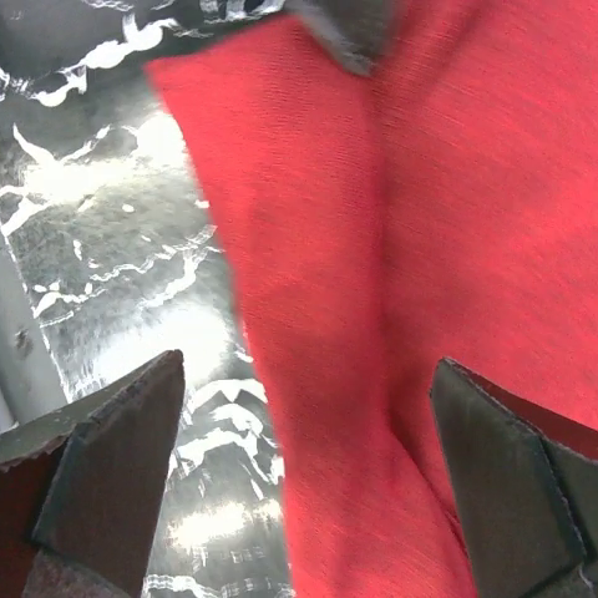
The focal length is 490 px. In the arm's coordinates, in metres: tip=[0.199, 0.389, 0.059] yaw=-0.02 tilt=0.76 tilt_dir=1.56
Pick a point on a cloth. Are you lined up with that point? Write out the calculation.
Cloth: pixel (484, 204)
Going straight down, the gripper lands at: (304, 343)
Error right in the image ≈ 0.069 m
Error up in the image ≈ 0.052 m
Image right, in the arm's axes = (cos(yaw), sin(yaw)) = (cos(-0.02), sin(-0.02)) = (1.000, -0.020)
Image up, in the arm's axes = (-sin(yaw), cos(yaw)) = (0.020, 1.000)
Move = error right × image right + error up × image up = 0.069 × (1.000, -0.020) + 0.052 × (0.020, 1.000) = (0.070, 0.051) m
Goal = tip + move = (0.199, 0.389) + (0.070, 0.051) = (0.269, 0.440) m
Length of the move = √(0.070² + 0.051²) = 0.087 m
Lined up (within 0.02 m)? 0.087 ≥ 0.02, so no
